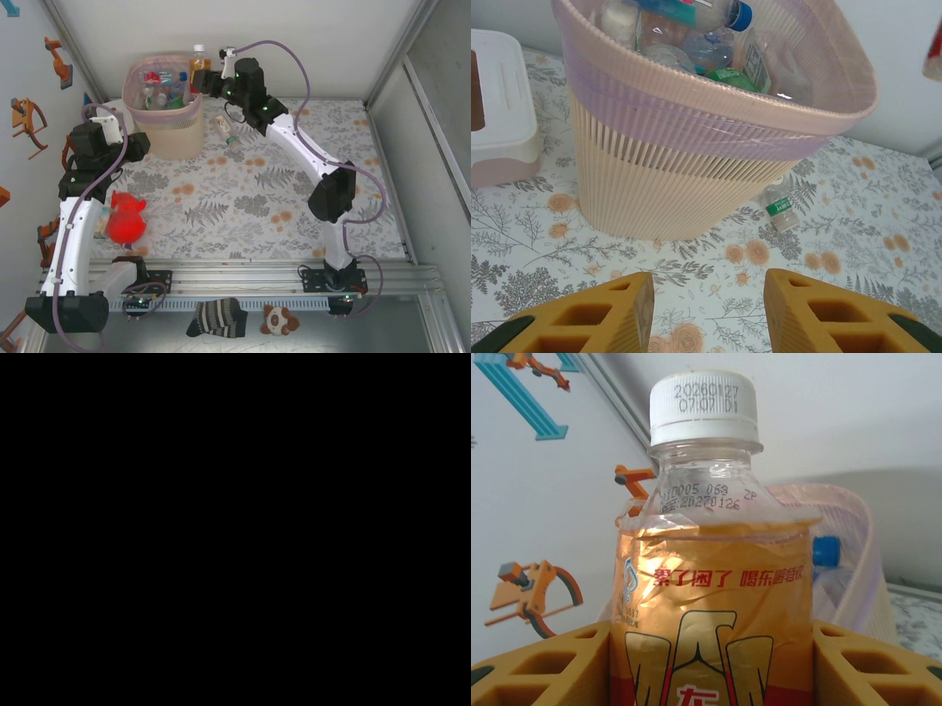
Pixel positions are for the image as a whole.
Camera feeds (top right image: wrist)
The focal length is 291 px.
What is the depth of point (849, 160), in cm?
68.4
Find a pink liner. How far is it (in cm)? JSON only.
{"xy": [684, 131], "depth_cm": 18.5}
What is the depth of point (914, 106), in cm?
73.7
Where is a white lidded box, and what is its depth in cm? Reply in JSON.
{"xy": [500, 125], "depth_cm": 32.0}
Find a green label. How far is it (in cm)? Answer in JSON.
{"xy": [780, 209], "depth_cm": 47.5}
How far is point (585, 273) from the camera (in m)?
0.355
